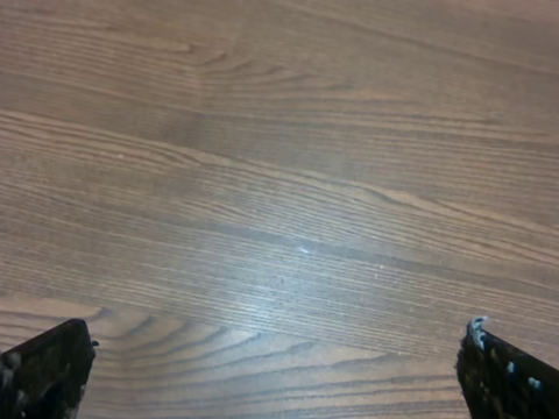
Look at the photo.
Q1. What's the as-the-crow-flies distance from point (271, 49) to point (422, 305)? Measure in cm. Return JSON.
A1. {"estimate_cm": 31.8}

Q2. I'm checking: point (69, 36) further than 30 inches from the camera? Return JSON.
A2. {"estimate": false}

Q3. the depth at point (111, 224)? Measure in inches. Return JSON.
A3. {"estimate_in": 13.2}

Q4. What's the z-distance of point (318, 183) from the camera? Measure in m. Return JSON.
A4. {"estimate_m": 0.386}

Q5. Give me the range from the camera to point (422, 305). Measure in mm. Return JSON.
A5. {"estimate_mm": 365}

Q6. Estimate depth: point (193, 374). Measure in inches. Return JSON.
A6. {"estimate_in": 12.3}

